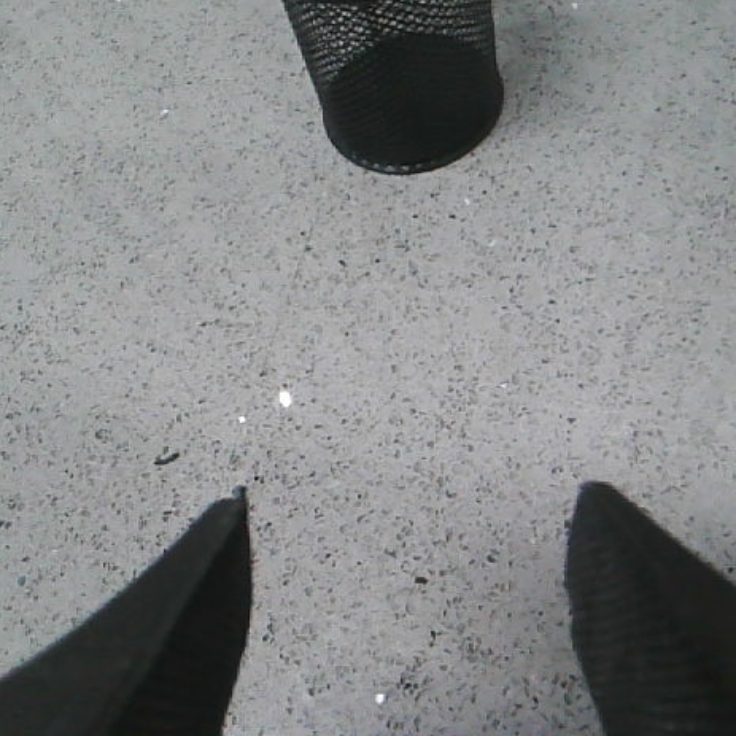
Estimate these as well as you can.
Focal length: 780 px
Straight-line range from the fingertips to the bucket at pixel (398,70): 22.2 centimeters.
